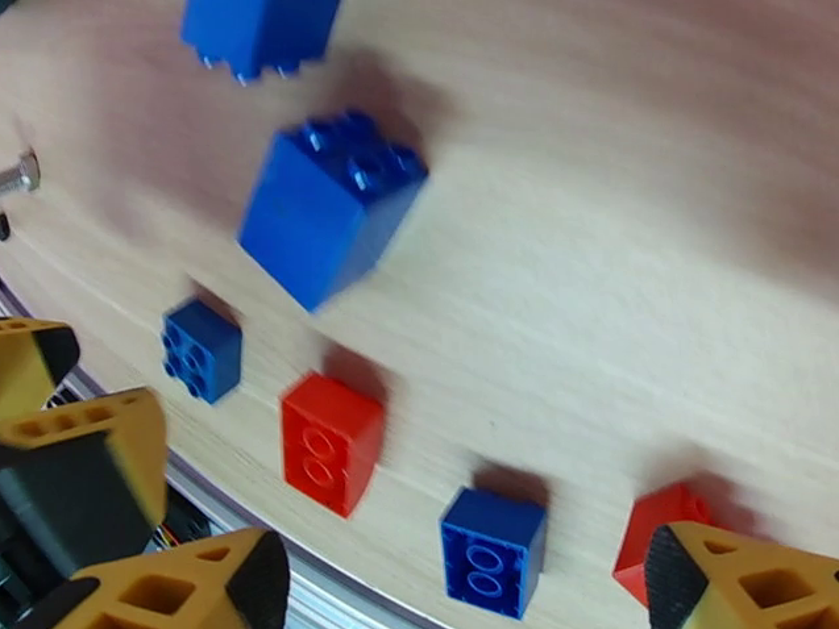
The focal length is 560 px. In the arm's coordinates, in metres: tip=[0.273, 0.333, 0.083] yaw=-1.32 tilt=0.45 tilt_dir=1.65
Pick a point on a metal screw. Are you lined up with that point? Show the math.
Metal screw: pixel (7, 180)
Spot straight below the gripper: (583, 366)
Offset right in the picture ~ -0.337 m
Offset up in the picture ~ 0.045 m
Picture right, in the arm's axes = (cos(yaw), sin(yaw)) = (cos(-1.32), sin(-1.32)) = (0.248, -0.969)
Picture up, in the arm's axes = (-sin(yaw), cos(yaw)) = (0.969, 0.248)
Move = offset right * picture right + offset up * picture up = -0.337 * (0.248, -0.969) + 0.045 * (0.969, 0.248) = (-0.040, 0.338) m
Goal = tip + move = (0.273, 0.333) + (-0.040, 0.338) = (0.233, 0.671) m
Length of the move = sqrt((-0.040)**2 + 0.338**2) = 0.340 m
Lined up (within 0.02 m)? 0.340 >= 0.02, so no
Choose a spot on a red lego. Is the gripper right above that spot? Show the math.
Red lego: pixel (332, 444)
Spot straight below the gripper: (583, 366)
Offset right in the picture ~ -0.076 m
Offset up in the picture ~ -0.040 m
Picture right, in the arm's axes = (cos(yaw), sin(yaw)) = (cos(-1.32), sin(-1.32)) = (0.248, -0.969)
Picture up, in the arm's axes = (-sin(yaw), cos(yaw)) = (0.969, 0.248)
Move = offset right * picture right + offset up * picture up = -0.076 * (0.248, -0.969) + (-0.040) * (0.969, 0.248) = (-0.058, 0.064) m
Goal = tip + move = (0.273, 0.333) + (-0.058, 0.064) = (0.215, 0.397) m
Length of the move = sqrt((-0.058)**2 + 0.064**2) = 0.086 m
Lined up (within 0.02 m)? 0.086 >= 0.02, so no
